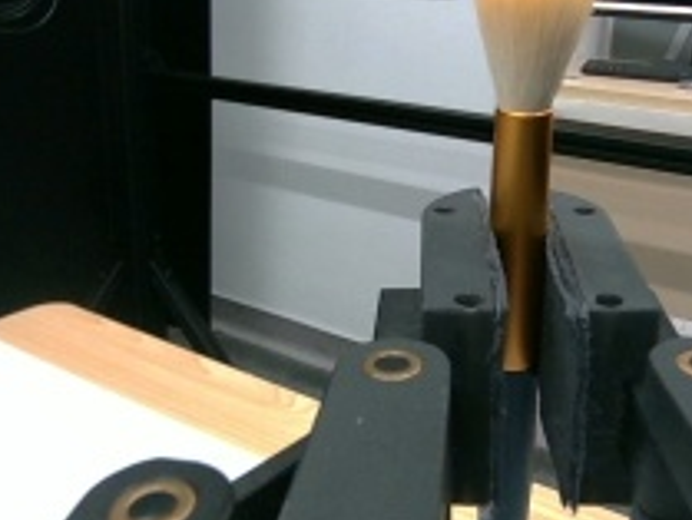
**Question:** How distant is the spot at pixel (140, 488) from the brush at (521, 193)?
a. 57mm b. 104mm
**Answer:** a

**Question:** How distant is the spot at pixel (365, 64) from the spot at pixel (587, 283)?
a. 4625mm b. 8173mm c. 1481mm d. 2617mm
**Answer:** c

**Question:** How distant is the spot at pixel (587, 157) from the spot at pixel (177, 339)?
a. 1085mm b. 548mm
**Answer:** a

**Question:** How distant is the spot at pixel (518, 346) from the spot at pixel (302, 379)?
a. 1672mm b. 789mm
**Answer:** a

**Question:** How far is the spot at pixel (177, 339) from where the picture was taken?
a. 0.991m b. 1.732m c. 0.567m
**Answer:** b

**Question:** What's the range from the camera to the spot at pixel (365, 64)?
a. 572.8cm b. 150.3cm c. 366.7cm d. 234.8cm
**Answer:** b

